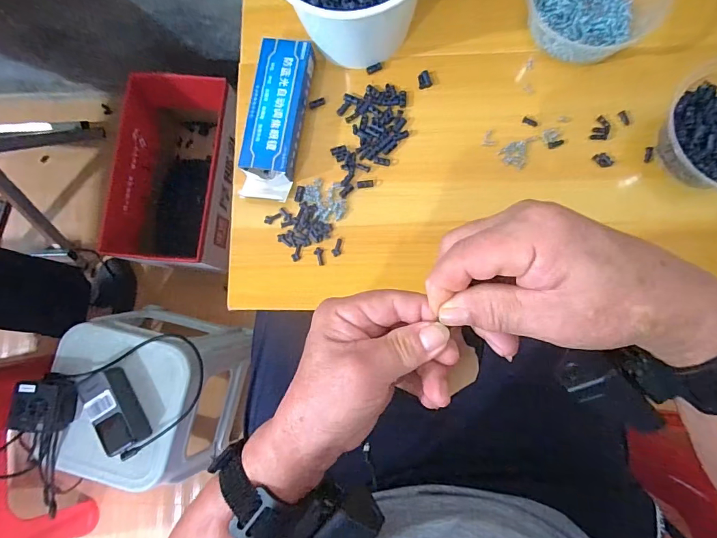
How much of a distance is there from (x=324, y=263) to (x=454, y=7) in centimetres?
33.3

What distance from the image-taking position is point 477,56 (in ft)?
1.541

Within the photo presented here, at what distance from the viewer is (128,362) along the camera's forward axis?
28.14 inches

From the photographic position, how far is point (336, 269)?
45.6 cm

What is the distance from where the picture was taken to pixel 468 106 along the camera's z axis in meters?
0.464

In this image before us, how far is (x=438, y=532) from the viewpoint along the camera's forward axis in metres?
0.281

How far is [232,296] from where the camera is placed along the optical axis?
464 mm

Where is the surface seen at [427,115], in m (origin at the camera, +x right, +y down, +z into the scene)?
(0.079, -0.174, 0.465)

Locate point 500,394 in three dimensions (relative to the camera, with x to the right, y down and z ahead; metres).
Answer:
(0.150, 0.133, 0.433)

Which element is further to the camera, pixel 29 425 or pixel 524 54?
pixel 29 425

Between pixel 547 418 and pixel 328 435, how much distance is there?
28.2cm

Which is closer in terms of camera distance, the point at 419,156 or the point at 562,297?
the point at 562,297

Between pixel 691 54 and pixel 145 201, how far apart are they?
3.157 ft

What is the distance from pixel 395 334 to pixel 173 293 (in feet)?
3.005

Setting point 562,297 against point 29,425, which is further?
point 29,425

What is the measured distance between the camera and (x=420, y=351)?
238 millimetres

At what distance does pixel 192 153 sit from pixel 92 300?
434 millimetres

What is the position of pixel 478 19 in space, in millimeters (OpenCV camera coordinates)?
(138, -288, 472)

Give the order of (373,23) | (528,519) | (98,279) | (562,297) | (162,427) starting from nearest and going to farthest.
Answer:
(562,297) < (528,519) < (373,23) < (162,427) < (98,279)

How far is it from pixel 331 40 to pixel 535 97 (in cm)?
23.3

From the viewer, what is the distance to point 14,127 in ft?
3.065

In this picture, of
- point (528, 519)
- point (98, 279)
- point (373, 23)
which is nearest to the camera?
point (528, 519)

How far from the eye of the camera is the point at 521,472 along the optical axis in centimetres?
39.8
